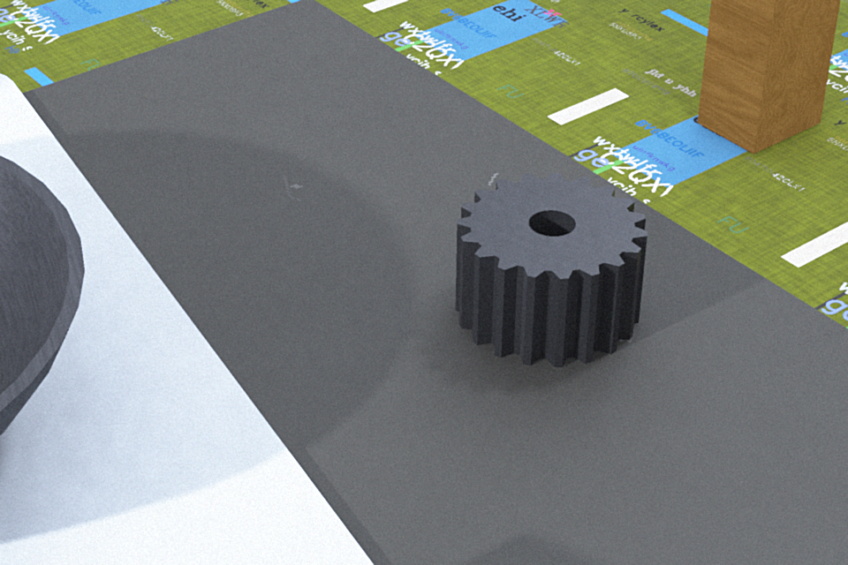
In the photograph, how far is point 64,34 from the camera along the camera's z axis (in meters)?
2.21

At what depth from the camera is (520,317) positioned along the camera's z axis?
1.198ft

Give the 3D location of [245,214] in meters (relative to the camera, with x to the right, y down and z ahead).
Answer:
(-0.044, -0.017, 0.416)

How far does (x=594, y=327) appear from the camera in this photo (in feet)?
1.19

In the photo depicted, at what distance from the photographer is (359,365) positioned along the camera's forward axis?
368 mm

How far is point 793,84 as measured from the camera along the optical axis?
195.3cm

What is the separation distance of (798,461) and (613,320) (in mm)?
50

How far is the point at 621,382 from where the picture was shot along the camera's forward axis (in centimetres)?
36.4

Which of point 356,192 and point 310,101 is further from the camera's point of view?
point 310,101

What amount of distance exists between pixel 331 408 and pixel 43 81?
1.83 m

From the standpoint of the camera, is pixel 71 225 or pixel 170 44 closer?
pixel 71 225

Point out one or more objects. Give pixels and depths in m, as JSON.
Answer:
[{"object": "gear", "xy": [549, 268], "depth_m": 0.357}]

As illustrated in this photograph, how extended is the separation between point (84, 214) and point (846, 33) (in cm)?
194.7

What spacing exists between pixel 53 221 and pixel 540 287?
4.04 inches

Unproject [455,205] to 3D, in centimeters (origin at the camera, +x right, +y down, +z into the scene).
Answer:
(0.8, -1.9, 42.0)

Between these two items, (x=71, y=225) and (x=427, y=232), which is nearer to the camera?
(x=71, y=225)

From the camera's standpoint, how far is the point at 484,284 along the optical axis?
0.36 meters

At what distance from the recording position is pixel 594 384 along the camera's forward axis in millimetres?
363
